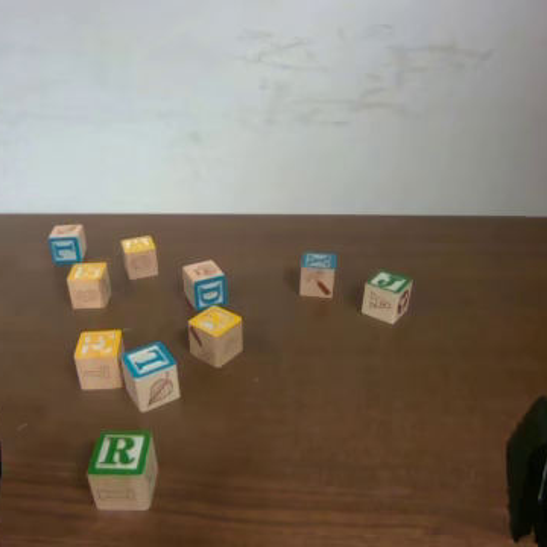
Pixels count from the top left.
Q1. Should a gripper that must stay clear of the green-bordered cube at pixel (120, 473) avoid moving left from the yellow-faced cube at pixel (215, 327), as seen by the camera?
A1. yes

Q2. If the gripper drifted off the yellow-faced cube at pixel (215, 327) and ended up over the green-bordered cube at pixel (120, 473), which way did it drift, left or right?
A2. left

